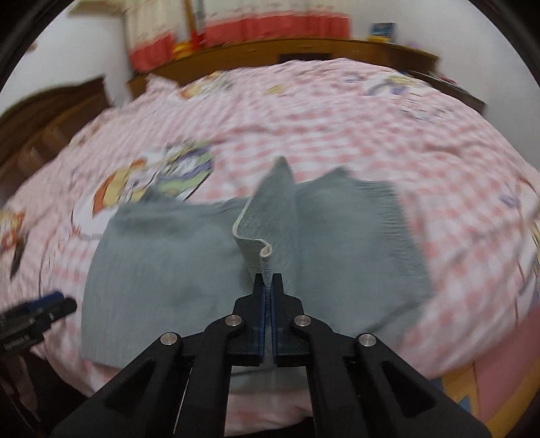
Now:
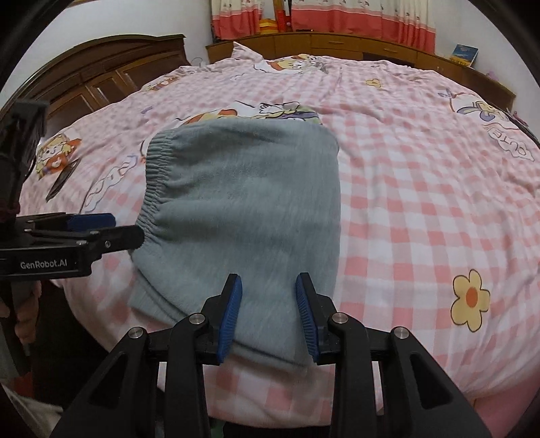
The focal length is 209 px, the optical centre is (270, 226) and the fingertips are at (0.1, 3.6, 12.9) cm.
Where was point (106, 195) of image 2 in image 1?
[55, 270]
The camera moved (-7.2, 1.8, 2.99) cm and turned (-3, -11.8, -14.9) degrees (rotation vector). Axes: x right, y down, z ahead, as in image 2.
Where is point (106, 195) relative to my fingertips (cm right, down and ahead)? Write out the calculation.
In image 1: (55, 270)
Lens distortion: too large to triangulate
Estimated depth ≈ 21.7 cm
Right of the camera ≈ -22.4 cm
Down from the camera ≈ -4.2 cm
Offset = (right, down, depth) - fingertips = (-22.4, -4.2, 21.7) - (0.1, 3.6, 12.9) = (-22.5, -7.8, 8.8) cm
Between the fingers? no
